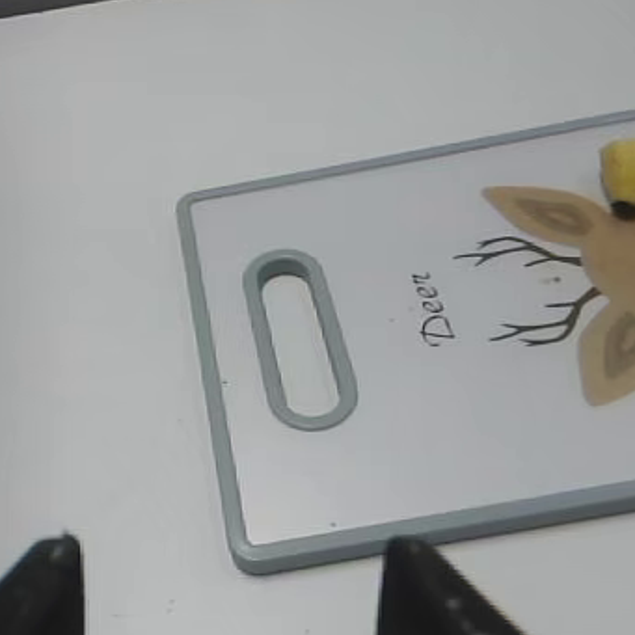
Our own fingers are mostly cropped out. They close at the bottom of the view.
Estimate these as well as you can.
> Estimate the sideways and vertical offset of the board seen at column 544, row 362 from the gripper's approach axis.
Go 14.2 cm to the right and 6.9 cm down.
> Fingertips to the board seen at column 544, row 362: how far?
Distance is 31.7 cm.
